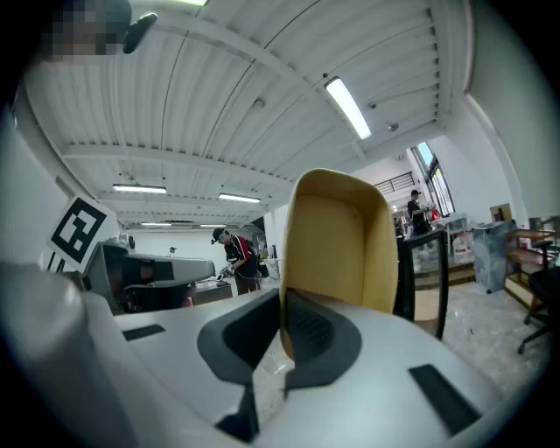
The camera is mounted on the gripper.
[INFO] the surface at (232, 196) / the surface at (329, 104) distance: 2.69 m
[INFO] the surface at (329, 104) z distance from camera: 1.37 m
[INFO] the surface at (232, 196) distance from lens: 3.08 m
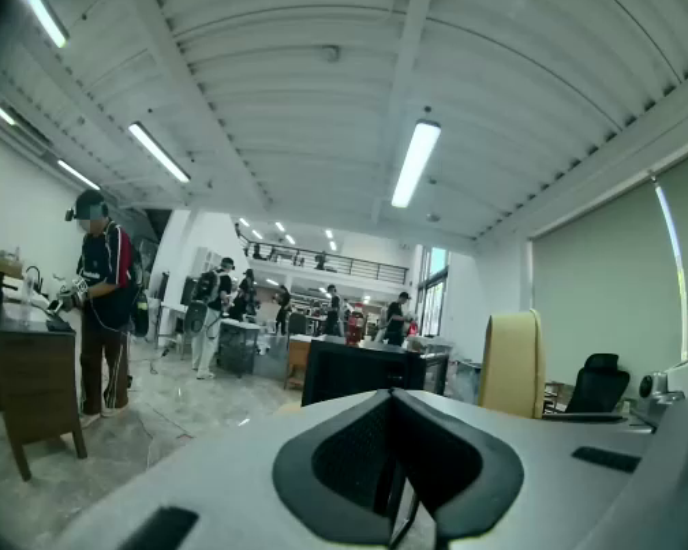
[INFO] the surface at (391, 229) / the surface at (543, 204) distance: 2.24 m
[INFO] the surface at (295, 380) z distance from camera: 2.73 m
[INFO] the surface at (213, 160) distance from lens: 2.58 m
